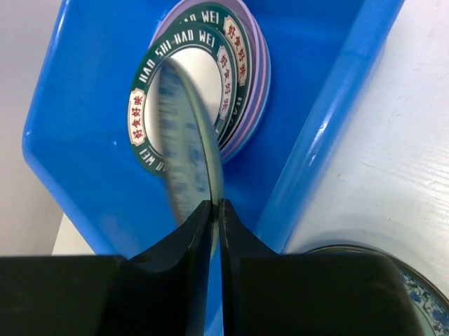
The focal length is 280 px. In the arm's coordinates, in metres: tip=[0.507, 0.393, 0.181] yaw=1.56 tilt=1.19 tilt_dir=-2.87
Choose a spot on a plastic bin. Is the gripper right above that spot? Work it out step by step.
Plastic bin: pixel (330, 125)
Going straight down, the gripper lands at: (307, 217)
Offset right in the picture ≈ 0.058 m
Offset up in the picture ≈ 0.039 m
Picture right, in the arm's axes = (cos(yaw), sin(yaw)) = (cos(1.56), sin(1.56)) = (0.011, 1.000)
Picture up, in the arm's axes = (-sin(yaw), cos(yaw)) = (-1.000, 0.011)
Move = offset right × picture right + offset up × picture up = 0.058 × (0.011, 1.000) + 0.039 × (-1.000, 0.011) = (-0.038, 0.058) m
New position = tip + move = (0.507, 0.393) + (-0.038, 0.058) = (0.469, 0.451) m
Distance to move = √((-0.038)² + 0.058²) = 0.069 m
Lined up (within 0.02 m)? 0.069 ≥ 0.02, so no
